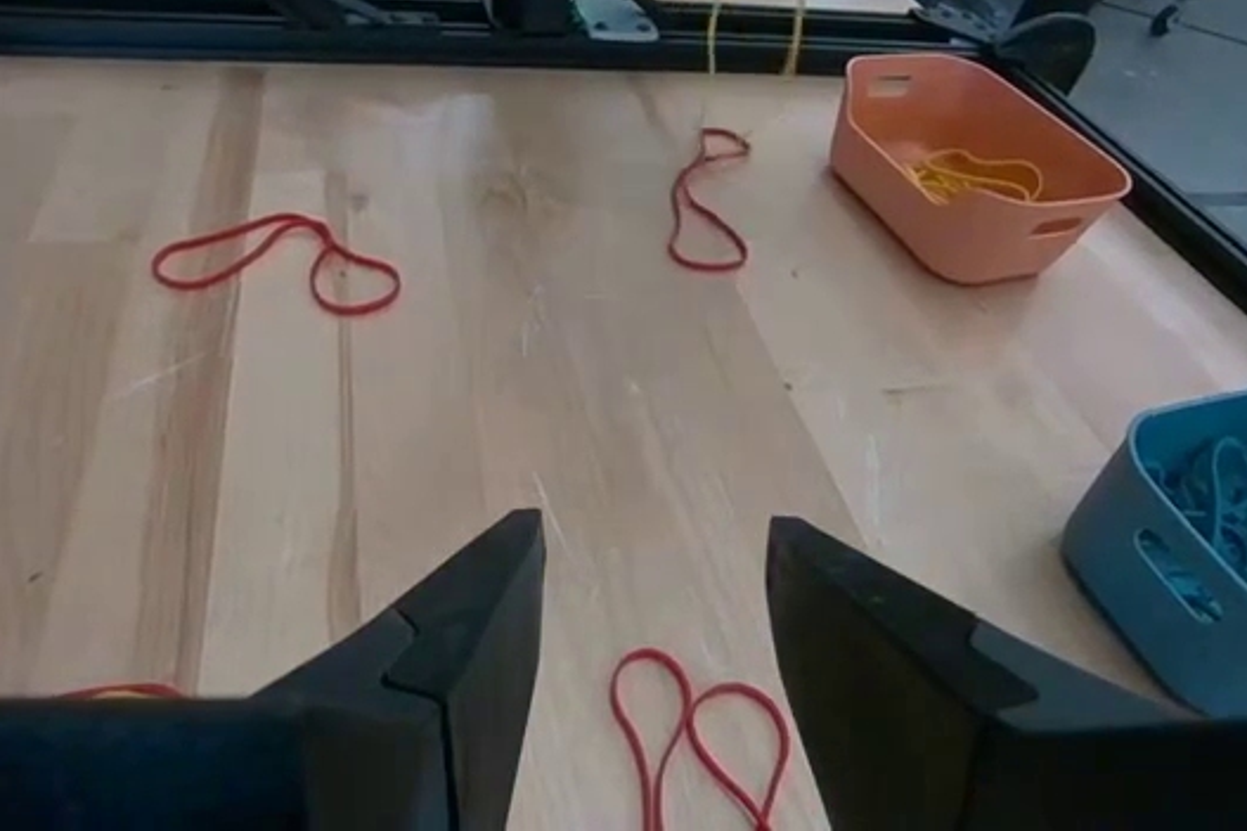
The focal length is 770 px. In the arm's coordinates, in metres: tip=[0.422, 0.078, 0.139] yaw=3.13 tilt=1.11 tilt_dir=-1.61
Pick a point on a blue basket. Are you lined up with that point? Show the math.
Blue basket: at (1217, 642)
Spot straight below the gripper: (595, 828)
Offset right in the picture ≈ 0.196 m
Offset up in the picture ≈ 0.050 m
Picture right, in the arm's axes = (cos(yaw), sin(yaw)) = (cos(3.13), sin(3.13)) = (-1.000, 0.012)
Picture up, in the arm's axes = (-sin(yaw), cos(yaw)) = (-0.012, -1.000)
Move = offset right * picture right + offset up * picture up = 0.196 * (-1.000, 0.012) + 0.050 * (-0.012, -1.000) = (-0.197, -0.048) m
Goal = tip + move = (0.422, 0.078) + (-0.197, -0.048) = (0.225, 0.030) m
Length of the move = sqrt((-0.197)^2 + (-0.048)^2) = 0.203 m
Lined up (within 0.02 m)? 0.203 >= 0.02, so no
